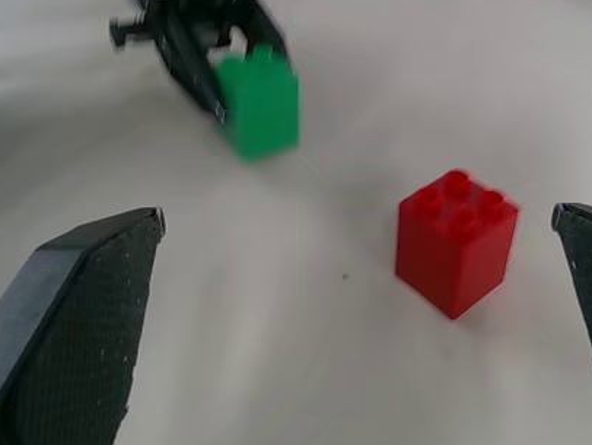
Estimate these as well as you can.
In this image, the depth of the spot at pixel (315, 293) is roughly 23 cm.
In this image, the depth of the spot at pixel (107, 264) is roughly 8 cm.
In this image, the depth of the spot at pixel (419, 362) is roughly 20 cm.
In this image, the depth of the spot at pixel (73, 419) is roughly 7 cm.
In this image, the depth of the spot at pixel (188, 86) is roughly 29 cm.
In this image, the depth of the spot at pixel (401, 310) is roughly 22 cm.
